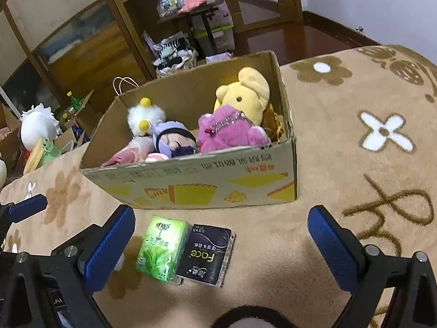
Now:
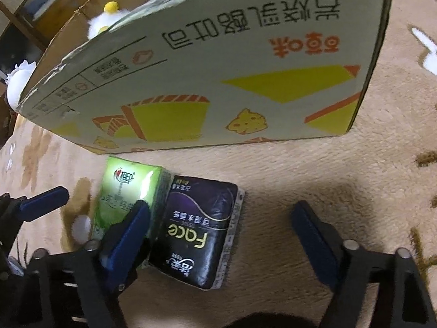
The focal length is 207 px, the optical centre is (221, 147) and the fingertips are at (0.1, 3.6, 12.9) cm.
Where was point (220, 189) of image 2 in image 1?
[221, 231]
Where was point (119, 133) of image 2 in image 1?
[157, 197]
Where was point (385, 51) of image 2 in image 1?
[331, 141]
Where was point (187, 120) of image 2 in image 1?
[203, 194]
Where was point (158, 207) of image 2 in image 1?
[185, 241]
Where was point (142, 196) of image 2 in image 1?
[175, 235]
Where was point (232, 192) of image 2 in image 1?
[228, 233]
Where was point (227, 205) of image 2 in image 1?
[225, 239]
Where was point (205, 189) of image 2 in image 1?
[213, 231]
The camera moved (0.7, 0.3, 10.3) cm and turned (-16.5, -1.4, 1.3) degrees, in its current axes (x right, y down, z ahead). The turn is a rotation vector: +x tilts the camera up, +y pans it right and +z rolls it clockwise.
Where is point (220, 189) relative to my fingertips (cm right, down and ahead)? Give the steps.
Match in image 1: (221, 231)
Lens distortion: too large to triangulate
Depth ≈ 11.4 cm
Right of the camera = (x - centre x) * depth / focal length = (220 - 221) * 11.4 / 207 = -0.1 cm
Down from the camera = (y - centre y) * depth / focal length = (189 - 147) * 11.4 / 207 = 2.3 cm
From the fingertips = (right, down, depth) - fingertips = (-0.1, 2.3, 11.4) - (0.1, 3.6, 12.9) = (-0.2, -1.3, -1.5) cm
Between the fingers? maybe
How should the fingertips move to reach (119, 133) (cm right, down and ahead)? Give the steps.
Match in image 1: (157, 197)
Lens distortion: too large to triangulate
Depth ≈ 13.6 cm
Right of the camera ≈ -7.4 cm
Down from the camera ≈ -1.0 cm
From the fingertips = (right, down, depth) - fingertips = (-7.4, -1.0, 13.6) - (0.1, 3.6, 12.9) = (-7.5, -4.6, 0.7) cm
Between the fingers? no
